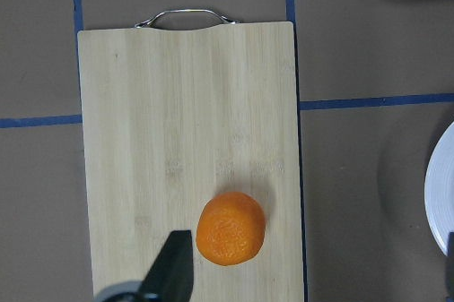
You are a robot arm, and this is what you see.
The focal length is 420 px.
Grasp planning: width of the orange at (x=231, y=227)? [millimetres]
68 millimetres
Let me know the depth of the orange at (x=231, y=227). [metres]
0.406 metres
